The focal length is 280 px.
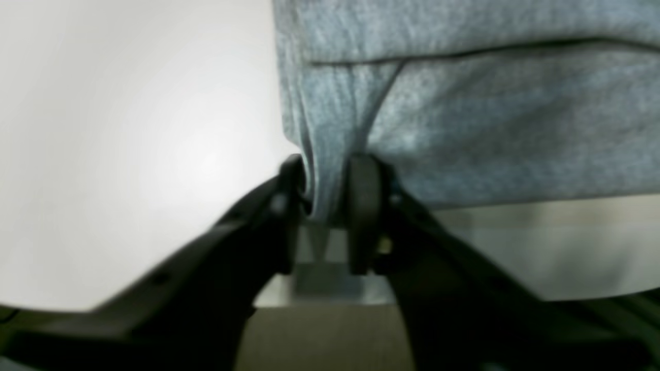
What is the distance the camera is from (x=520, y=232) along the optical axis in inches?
4.94

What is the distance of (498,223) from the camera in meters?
0.12

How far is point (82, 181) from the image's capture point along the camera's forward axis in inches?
4.81

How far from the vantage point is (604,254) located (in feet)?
0.44

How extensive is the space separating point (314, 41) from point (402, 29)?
1.27 inches

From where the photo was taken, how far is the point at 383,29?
0.10m

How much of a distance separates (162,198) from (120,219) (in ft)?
0.08

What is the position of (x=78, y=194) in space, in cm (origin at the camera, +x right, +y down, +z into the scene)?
(-11.5, 0.2, 12.4)

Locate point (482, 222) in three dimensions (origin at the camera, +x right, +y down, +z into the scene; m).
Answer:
(0.066, 0.015, 0.125)

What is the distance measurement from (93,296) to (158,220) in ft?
0.18

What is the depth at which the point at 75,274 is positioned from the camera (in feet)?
0.44

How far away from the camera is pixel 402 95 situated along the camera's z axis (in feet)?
0.35

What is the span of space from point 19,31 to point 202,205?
0.10 m

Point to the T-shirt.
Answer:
[464,118]

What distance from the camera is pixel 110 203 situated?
125mm
